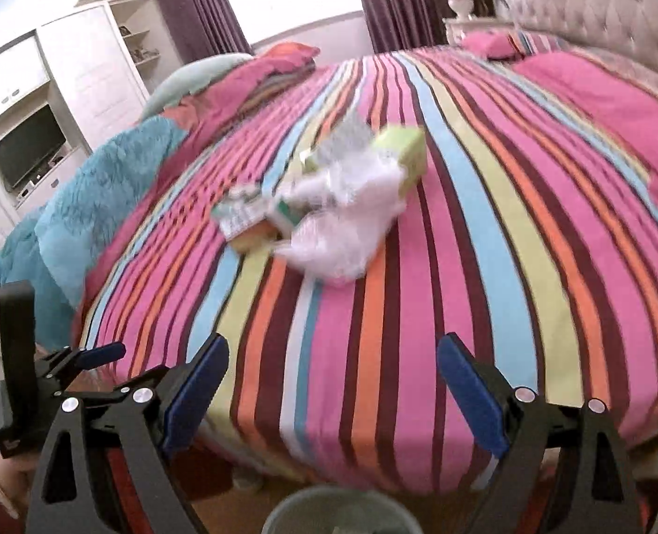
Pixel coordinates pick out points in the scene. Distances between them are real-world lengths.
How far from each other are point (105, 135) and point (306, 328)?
2542 millimetres

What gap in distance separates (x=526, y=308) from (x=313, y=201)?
0.650 ft

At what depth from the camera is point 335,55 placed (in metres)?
2.27

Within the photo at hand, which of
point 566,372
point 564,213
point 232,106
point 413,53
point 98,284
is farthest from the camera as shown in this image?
point 413,53

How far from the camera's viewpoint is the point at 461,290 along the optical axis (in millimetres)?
206

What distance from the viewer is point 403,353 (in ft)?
0.62

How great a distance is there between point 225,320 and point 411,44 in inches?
112.50

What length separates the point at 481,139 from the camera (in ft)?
1.11

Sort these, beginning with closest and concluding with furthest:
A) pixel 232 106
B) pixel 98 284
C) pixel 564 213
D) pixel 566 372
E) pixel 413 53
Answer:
pixel 566 372
pixel 564 213
pixel 98 284
pixel 232 106
pixel 413 53

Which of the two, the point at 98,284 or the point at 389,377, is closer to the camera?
the point at 389,377

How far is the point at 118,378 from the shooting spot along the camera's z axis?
0.27m

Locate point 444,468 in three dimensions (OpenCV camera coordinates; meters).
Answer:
(0.079, 0.141, 0.152)

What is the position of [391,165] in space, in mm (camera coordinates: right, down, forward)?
(51, -84, 224)

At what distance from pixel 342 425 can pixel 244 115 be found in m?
0.93

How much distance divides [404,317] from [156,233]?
465 millimetres

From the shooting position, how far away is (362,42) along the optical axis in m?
2.12

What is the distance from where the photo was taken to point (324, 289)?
9.84 inches

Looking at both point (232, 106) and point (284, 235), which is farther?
point (232, 106)

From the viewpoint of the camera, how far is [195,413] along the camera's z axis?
78 mm

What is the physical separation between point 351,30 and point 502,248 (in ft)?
9.46

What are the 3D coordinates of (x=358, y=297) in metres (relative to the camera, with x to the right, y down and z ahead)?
(0.024, 0.025, 0.234)

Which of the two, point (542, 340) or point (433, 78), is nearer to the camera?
point (542, 340)

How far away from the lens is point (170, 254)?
0.39 meters
